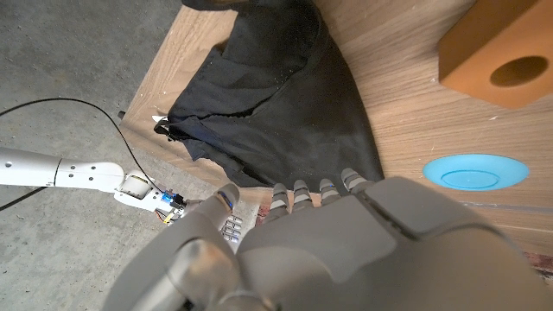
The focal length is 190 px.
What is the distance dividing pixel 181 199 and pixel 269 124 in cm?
41.8

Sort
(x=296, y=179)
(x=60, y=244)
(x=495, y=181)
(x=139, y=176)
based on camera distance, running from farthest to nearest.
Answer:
1. (x=60, y=244)
2. (x=139, y=176)
3. (x=296, y=179)
4. (x=495, y=181)

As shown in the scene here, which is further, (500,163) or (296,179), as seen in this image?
(296,179)

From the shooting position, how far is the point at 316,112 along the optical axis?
0.24m

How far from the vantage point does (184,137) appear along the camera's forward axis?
1.525 feet

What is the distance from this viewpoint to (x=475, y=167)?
0.23 metres

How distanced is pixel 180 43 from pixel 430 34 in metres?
0.25

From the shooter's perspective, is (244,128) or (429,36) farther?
(244,128)

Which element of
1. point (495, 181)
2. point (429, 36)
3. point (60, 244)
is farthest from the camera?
point (60, 244)

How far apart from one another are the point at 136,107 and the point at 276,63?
421 millimetres

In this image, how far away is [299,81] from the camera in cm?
20.6

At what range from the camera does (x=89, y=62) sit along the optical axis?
2.488ft

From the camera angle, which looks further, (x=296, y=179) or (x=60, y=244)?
(x=60, y=244)

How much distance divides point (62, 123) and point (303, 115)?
0.93m

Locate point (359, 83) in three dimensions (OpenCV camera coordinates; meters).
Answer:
(0.088, -0.072, 0.196)

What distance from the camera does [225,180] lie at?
829 mm

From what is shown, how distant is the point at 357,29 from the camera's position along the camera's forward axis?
15.3cm

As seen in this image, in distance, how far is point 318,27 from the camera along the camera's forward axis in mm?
151

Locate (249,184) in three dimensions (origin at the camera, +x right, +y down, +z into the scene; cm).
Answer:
(-7.5, 7.0, 62.0)

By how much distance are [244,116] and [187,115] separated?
0.15m

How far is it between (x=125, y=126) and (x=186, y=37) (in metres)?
0.55

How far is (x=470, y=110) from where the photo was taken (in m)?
0.18

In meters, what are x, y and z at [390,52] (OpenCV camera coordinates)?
(0.099, -0.083, 0.160)
